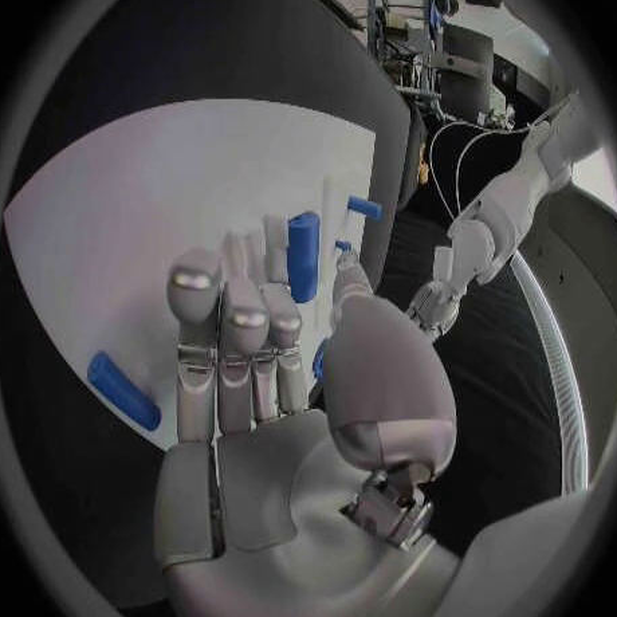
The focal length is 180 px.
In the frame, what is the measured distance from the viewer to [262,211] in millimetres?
124

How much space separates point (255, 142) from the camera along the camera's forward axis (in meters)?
0.097

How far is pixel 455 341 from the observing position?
0.909 m

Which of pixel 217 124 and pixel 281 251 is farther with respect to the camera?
pixel 281 251

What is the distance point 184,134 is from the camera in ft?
0.202

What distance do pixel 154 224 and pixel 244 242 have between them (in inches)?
2.45

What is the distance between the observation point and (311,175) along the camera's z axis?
152 mm

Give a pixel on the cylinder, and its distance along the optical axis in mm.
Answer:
[302,255], 137 mm

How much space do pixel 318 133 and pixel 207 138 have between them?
0.108m

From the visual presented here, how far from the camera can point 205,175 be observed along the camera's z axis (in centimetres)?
8.1

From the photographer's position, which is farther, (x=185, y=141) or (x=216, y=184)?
(x=216, y=184)

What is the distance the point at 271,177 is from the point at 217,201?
4.6 centimetres

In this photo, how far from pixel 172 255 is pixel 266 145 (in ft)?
0.276

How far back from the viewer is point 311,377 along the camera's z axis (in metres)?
0.351

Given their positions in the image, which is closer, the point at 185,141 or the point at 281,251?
the point at 185,141

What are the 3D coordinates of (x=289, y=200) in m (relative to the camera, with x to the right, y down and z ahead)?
(-0.016, -0.073, 0.141)

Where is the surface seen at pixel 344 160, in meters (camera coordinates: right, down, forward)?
(0.043, -0.144, 0.188)

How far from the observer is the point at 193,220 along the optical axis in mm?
85
